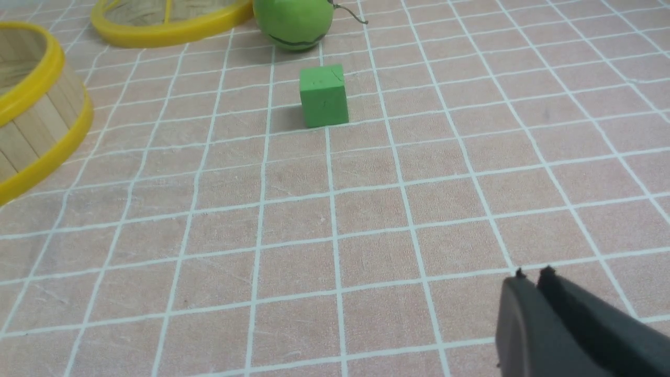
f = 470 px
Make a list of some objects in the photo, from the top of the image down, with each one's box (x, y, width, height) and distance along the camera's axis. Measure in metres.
- yellow round tray: [0, 22, 93, 183], 0.370 m
- green cube: [299, 64, 50, 64], 0.365 m

